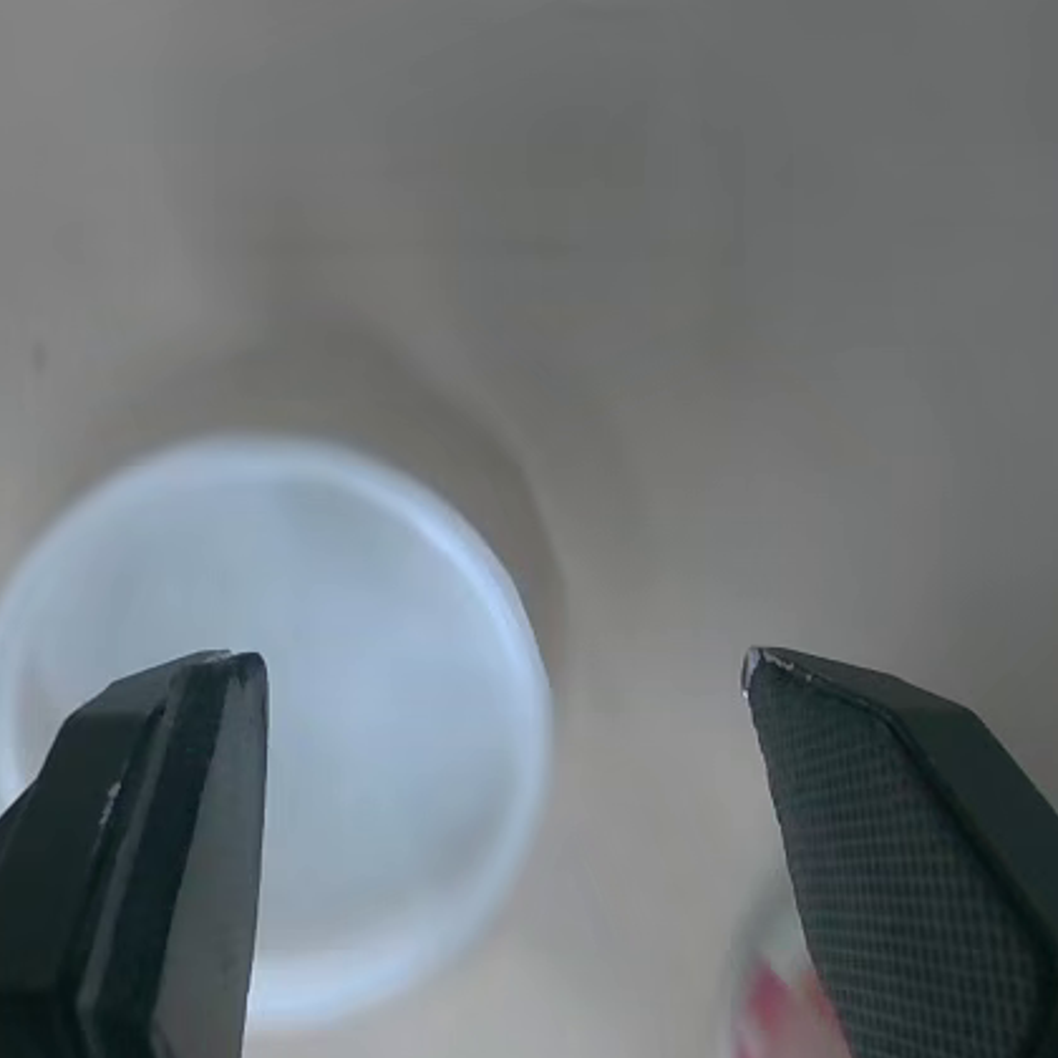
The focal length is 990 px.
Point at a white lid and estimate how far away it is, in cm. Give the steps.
Location: (293, 550)
Edge pixels: (46, 534), (510, 885)
Apparent size = √((510 - 46)² + (885 - 534)²) = 582 px
Real size ≈ 6.7 cm
Distance from the camera = focal length × real size / apparent size = 990 × 6.7 / 582 = 11.4 cm
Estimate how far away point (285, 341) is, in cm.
11.5
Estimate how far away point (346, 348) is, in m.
0.115
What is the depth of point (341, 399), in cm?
11.5
